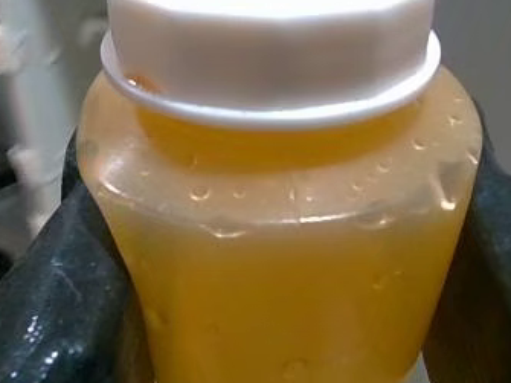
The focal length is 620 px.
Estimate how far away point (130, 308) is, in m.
0.06
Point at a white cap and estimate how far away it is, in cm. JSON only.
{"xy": [273, 17], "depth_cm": 5.4}
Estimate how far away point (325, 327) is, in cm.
6.2
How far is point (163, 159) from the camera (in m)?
0.06
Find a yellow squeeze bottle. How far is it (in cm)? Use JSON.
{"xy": [281, 144], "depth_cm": 5.8}
